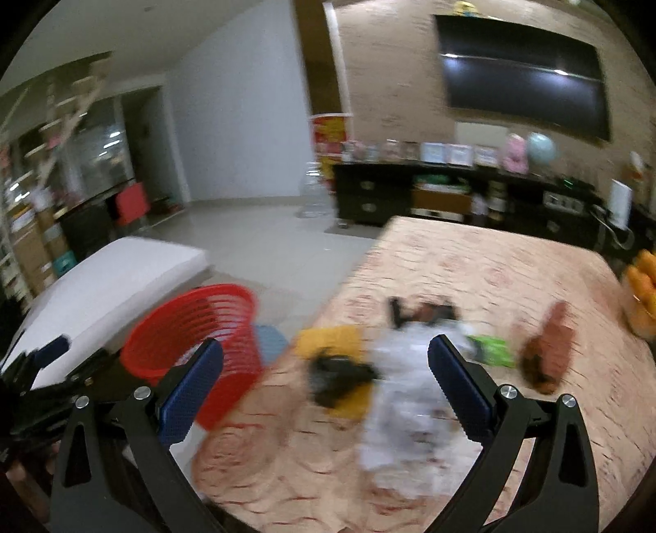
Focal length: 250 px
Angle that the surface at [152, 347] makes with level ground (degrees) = 80
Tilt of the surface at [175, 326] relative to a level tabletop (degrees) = 78
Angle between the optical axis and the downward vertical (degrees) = 60
